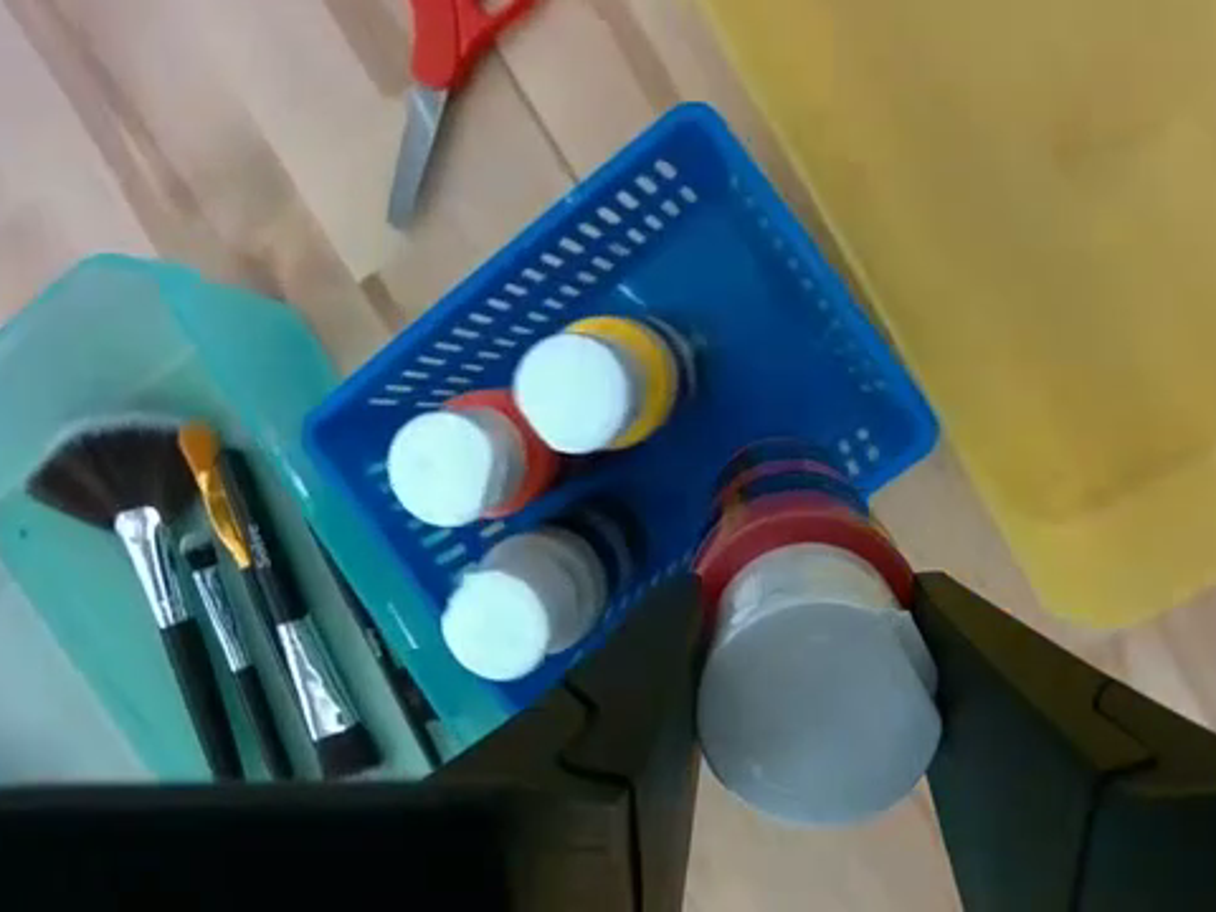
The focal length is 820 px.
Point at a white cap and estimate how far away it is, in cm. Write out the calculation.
Pixel: (454, 447)
Opposite edges: (388, 467), (523, 467)
Apparent span = 523 - 388 = 135 px
Physical span: about 3.0 cm
Distance from the camera = focal length * physical span / apparent span = 820 * 3.0 / 135 = 18.2 cm
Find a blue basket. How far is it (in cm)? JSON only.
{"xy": [672, 241], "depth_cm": 27.4}
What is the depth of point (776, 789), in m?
0.088
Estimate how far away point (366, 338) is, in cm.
29.5
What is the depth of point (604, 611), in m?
0.231
